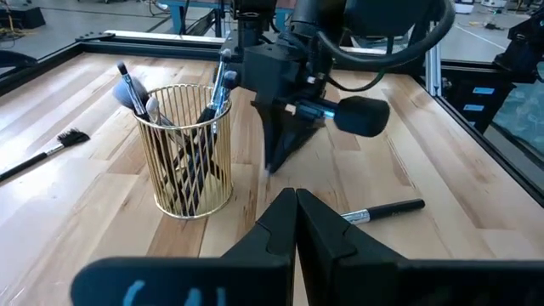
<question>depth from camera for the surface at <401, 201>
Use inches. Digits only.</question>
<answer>11.5</answer>
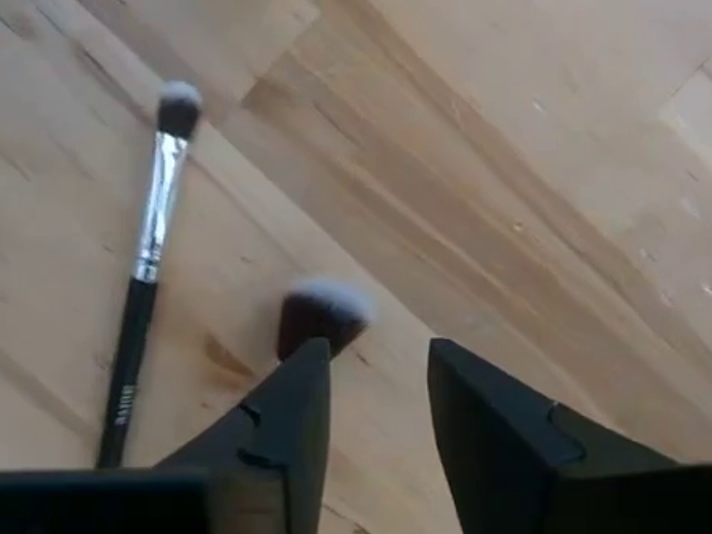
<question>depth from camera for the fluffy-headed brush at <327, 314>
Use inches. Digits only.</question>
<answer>5.8</answer>
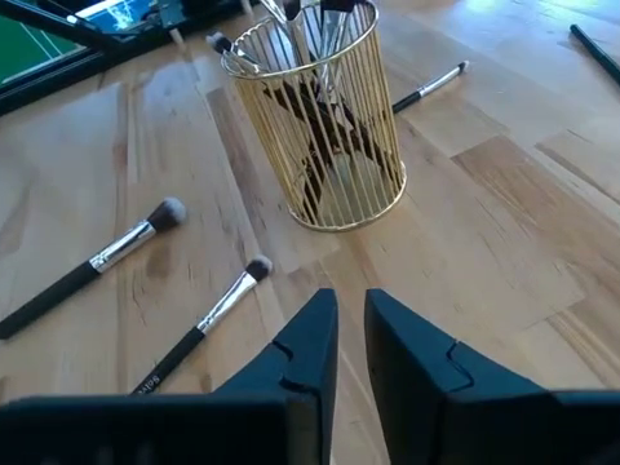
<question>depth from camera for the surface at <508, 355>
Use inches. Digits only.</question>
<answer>6.8</answer>
